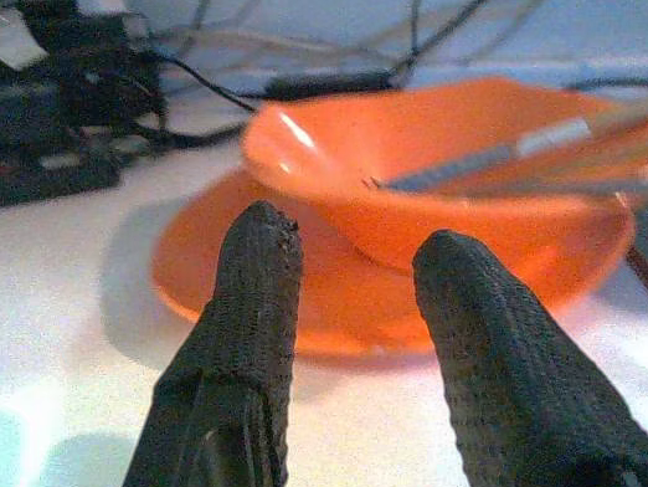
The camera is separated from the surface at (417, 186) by 0.255 metres.
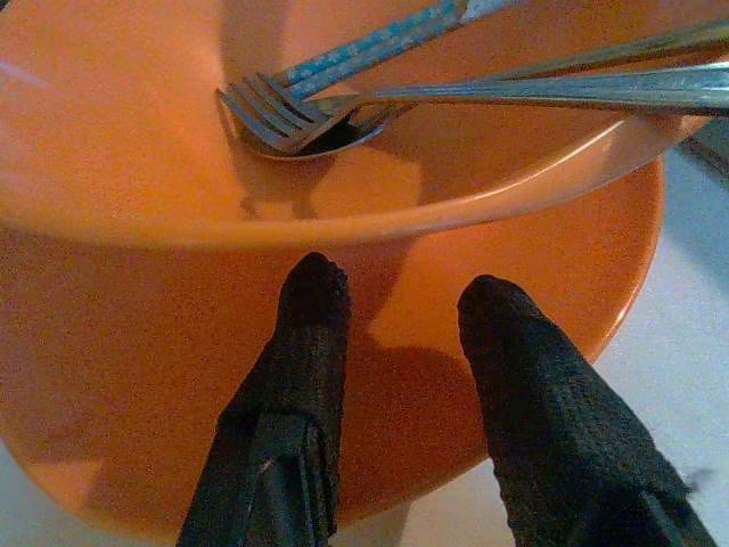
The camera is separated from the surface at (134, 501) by 0.086 metres.
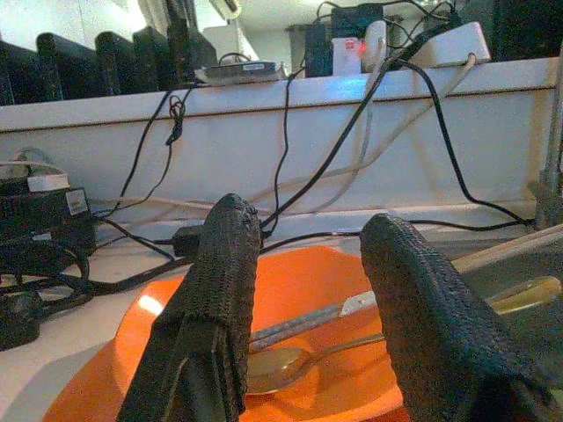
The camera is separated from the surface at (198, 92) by 0.505 metres.
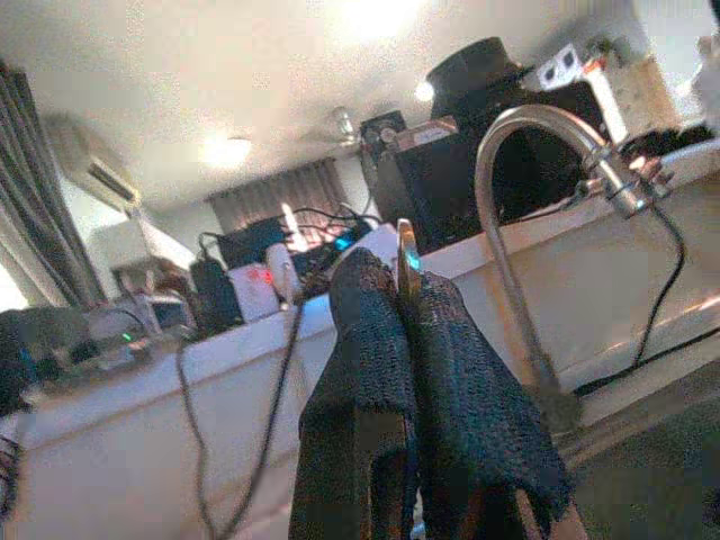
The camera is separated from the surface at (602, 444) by 0.462 metres.
